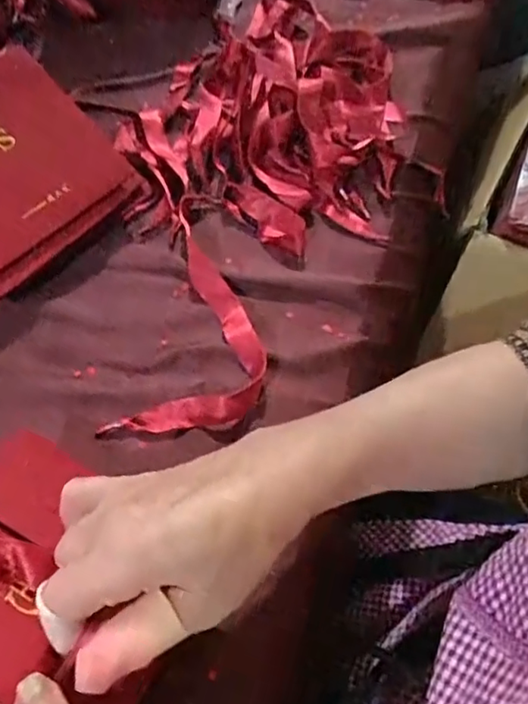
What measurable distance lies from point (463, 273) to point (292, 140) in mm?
202

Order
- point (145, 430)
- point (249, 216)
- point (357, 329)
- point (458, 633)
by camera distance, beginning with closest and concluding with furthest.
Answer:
1. point (458, 633)
2. point (145, 430)
3. point (357, 329)
4. point (249, 216)

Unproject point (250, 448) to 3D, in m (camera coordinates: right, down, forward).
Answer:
(-0.007, 0.047, 0.289)

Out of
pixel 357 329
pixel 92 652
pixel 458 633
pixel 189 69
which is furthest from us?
pixel 189 69

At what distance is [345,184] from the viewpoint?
1.576ft

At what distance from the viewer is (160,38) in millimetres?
638

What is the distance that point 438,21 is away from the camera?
593mm

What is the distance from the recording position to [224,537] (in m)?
0.252

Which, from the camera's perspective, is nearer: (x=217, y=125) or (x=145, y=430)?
(x=145, y=430)

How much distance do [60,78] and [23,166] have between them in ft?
0.901

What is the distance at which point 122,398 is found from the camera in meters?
0.401

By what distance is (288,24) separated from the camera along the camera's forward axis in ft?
1.979

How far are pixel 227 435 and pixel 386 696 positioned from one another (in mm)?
198

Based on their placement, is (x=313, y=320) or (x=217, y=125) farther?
(x=217, y=125)

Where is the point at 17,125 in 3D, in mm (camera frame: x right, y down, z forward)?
(-190, -174, 446)

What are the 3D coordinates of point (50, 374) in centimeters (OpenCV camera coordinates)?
(-15.0, 1.6, 40.7)

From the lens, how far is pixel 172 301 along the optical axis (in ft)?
1.440

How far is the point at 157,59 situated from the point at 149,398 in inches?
17.45

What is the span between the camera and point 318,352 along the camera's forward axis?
1.358 ft

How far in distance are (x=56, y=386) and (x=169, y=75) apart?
0.343 m

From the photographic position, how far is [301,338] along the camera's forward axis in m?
0.421

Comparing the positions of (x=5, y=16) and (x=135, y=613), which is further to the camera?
(x=5, y=16)

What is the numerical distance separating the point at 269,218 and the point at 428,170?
0.144 metres
